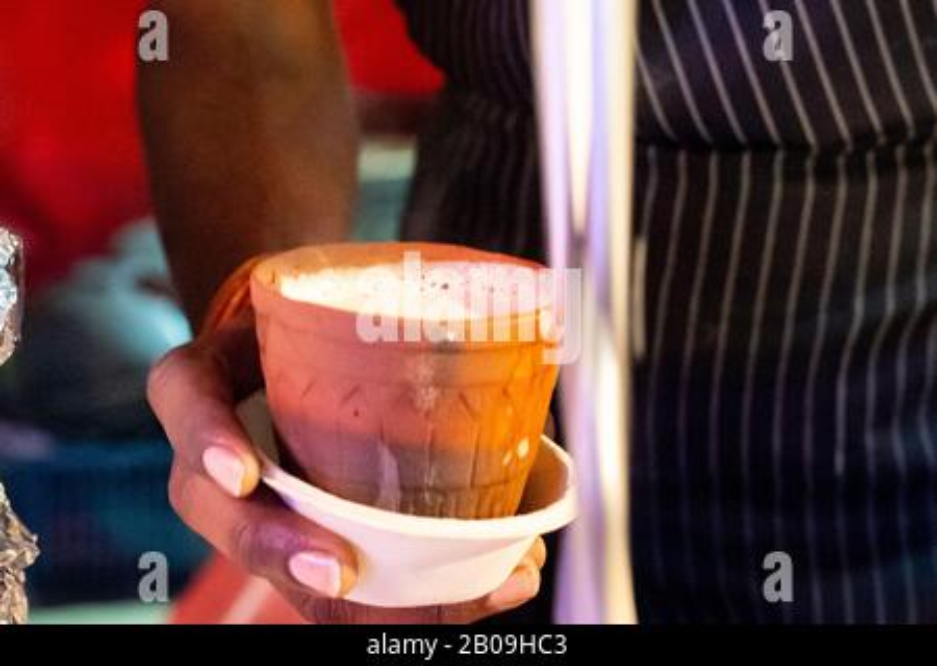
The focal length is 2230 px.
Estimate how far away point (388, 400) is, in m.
0.591
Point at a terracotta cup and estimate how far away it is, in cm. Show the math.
Pixel: (400, 394)
Edges: (257, 317), (532, 465)
Span in the image = √((532 − 257)² + (465 − 317)²) = 312 px
Physical span ≈ 8.4 cm
Depth = focal length × physical span ÷ span in the image = 2230 × 8.4 ÷ 312 = 60.0 cm
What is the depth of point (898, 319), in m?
0.713
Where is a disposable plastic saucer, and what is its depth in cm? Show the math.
Pixel: (425, 540)
Edges: (263, 477), (567, 523)
Span in the image = √((567 − 263)² + (523 − 477)²) = 307 px
Physical span ≈ 8.5 cm
Depth = focal length × physical span ÷ span in the image = 2230 × 8.5 ÷ 307 = 61.7 cm
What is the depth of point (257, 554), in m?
0.631
